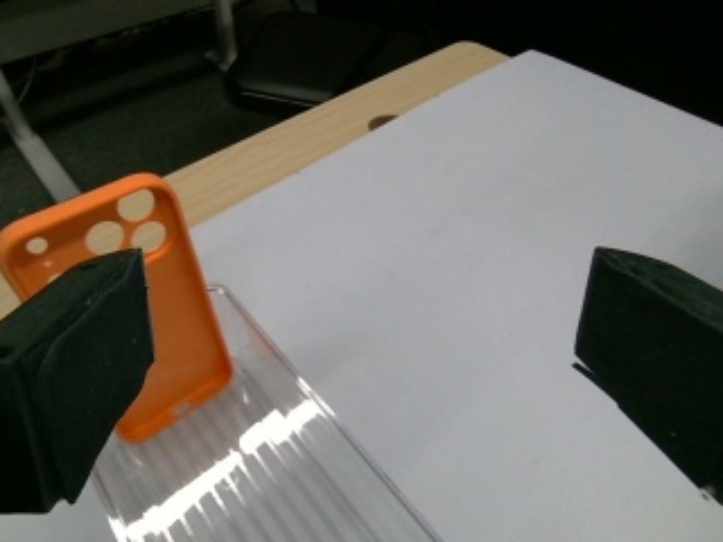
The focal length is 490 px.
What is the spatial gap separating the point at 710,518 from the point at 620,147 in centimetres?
35.8

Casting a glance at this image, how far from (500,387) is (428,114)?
1.043 feet

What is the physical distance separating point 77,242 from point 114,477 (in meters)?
0.142

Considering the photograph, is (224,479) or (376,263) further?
(376,263)

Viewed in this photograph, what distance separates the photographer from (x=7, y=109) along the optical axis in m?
1.336

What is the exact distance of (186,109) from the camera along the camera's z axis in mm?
1633

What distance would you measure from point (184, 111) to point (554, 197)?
4.870ft

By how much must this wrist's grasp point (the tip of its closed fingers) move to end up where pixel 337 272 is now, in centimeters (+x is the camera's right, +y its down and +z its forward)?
(-2.3, -0.6, 26.4)

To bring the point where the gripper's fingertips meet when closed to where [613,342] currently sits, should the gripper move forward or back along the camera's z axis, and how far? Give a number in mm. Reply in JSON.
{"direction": "back", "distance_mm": 25}

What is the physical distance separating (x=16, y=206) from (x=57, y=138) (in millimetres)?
306

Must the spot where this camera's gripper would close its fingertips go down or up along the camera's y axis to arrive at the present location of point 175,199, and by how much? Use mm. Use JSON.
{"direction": "up", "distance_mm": 38}

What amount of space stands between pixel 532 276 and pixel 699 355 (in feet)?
1.080

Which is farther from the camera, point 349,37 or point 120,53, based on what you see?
point 120,53

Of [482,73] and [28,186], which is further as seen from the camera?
[28,186]

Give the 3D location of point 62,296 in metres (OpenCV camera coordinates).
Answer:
(-0.046, 0.004, 0.072)

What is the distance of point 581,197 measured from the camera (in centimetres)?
45.7

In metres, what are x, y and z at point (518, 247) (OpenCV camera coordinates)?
(0.128, -0.019, 0.409)

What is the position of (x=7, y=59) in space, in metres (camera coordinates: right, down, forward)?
(-1.000, -0.598, 1.312)

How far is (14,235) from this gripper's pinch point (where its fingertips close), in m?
0.149

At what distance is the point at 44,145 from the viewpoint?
55.44 inches

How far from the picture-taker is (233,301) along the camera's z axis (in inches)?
10.25

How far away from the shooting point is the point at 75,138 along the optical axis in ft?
4.869

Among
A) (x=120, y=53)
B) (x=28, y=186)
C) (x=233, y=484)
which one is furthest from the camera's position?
(x=120, y=53)

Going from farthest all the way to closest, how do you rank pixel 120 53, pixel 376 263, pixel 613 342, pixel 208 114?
pixel 120 53, pixel 208 114, pixel 376 263, pixel 613 342

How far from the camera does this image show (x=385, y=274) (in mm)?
378

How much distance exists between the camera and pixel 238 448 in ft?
0.917

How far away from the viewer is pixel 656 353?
7.8 cm
